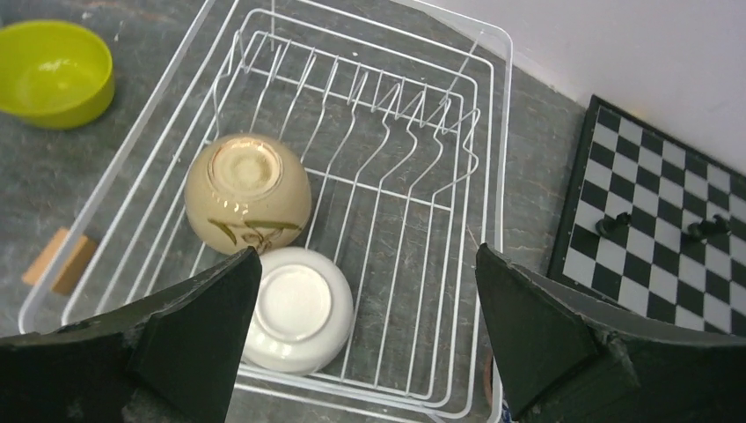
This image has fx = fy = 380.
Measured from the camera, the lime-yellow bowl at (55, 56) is 394 mm away.
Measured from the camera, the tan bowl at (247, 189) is 308 mm away.
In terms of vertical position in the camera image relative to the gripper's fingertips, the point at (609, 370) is further down.
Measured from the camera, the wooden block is 320 mm away.
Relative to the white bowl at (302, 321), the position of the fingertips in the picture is higher.
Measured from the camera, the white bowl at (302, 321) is 289 mm away.
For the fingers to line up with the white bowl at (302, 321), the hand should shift 51 mm to the left.
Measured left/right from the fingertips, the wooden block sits 259 mm to the left.
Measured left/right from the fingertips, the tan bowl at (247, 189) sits 99 mm to the left.
